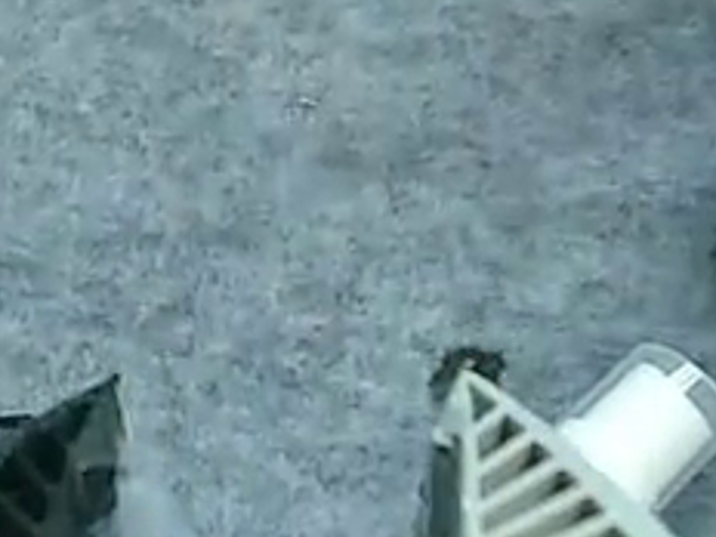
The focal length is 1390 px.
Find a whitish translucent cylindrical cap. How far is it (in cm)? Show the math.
Position in the image: (658, 418)
Endpoints: (606, 378), (700, 471)
Size in pixels = √((700 - 606)² + (471 - 378)²) = 132 px
Real size ≈ 1.8 cm
Distance from the camera = focal length × real size / size in pixels = 1390 × 1.8 / 132 = 19.0 cm
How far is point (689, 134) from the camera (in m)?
0.220
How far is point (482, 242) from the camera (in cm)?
21.7
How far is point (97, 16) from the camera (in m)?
0.237
